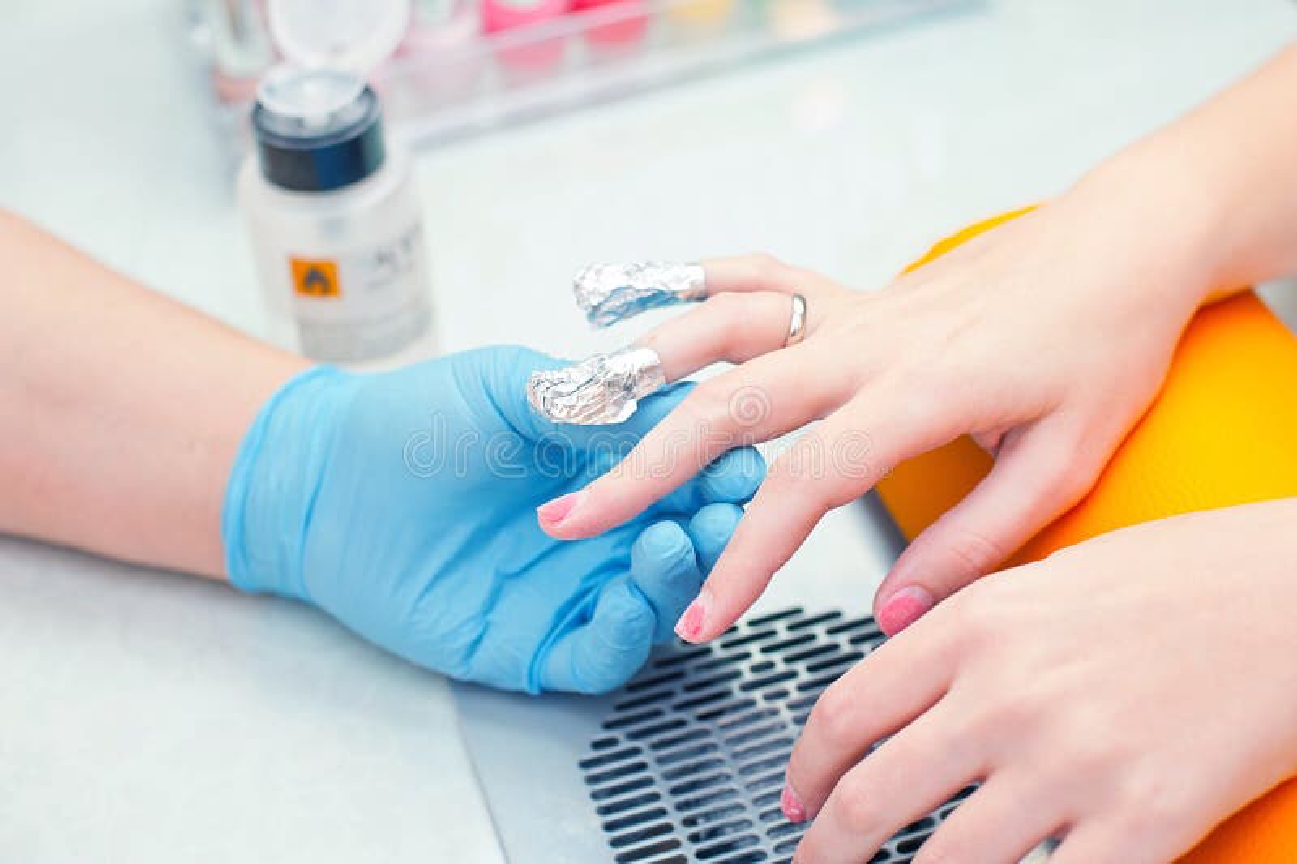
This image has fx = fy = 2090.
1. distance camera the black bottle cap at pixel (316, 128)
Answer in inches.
25.5 in
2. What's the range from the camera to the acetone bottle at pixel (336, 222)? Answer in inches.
26.1 in
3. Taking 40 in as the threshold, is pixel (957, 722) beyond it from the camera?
no
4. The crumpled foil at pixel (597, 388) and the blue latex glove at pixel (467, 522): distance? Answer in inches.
2.5 in
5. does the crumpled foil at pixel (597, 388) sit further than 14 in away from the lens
yes
